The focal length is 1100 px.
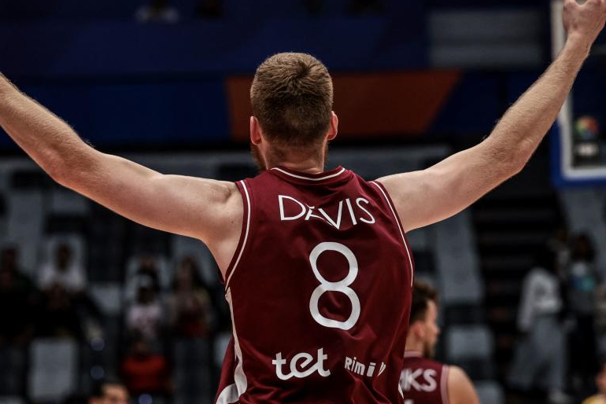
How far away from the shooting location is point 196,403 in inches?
527

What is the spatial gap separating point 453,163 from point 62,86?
1272cm

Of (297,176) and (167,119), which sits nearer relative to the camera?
(297,176)

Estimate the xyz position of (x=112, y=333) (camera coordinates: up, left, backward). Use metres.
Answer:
(-1.76, 2.54, -14.62)

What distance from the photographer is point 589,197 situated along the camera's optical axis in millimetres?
17481

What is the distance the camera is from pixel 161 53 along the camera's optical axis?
49.0 ft

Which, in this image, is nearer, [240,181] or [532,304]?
[240,181]

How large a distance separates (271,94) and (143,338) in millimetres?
11190

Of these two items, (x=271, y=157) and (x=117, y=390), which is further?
(x=117, y=390)

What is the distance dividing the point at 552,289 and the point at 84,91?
6.72 m

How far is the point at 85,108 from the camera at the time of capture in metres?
15.1

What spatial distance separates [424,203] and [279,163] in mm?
375

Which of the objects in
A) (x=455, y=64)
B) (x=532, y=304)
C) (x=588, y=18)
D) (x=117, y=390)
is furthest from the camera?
(x=455, y=64)

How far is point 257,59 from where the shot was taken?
1489 cm

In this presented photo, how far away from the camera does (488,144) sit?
109 inches

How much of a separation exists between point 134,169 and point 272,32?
12589 mm

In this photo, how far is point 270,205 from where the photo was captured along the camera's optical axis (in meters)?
2.59

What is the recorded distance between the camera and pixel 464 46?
18.6 metres

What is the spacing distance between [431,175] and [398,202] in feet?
0.36

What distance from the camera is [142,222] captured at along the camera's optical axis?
2.55 m

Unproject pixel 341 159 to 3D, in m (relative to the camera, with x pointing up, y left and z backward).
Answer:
(0.68, -0.62, -17.45)

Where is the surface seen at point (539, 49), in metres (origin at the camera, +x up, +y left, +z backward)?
(2.55, -3.94, -18.37)

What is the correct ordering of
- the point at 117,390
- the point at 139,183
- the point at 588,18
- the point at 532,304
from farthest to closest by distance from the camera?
the point at 532,304 → the point at 117,390 → the point at 588,18 → the point at 139,183
